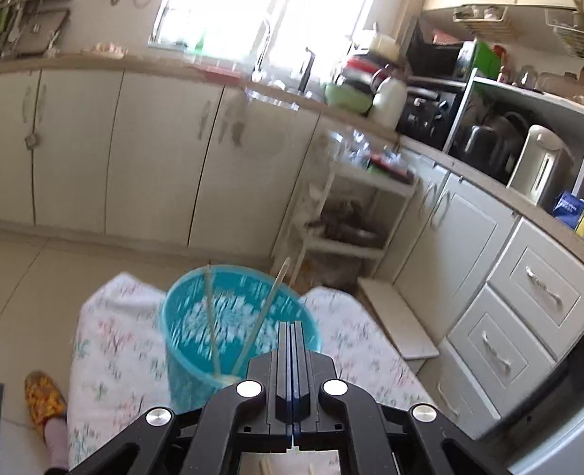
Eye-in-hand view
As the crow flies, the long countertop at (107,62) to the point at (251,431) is 1.11 metres.
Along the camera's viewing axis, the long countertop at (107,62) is 0.70 metres out.
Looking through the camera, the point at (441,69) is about 1.16 metres away.
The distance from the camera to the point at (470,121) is 1.02 metres.
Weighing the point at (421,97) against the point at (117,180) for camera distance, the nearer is the point at (117,180).
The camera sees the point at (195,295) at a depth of 0.25 metres.
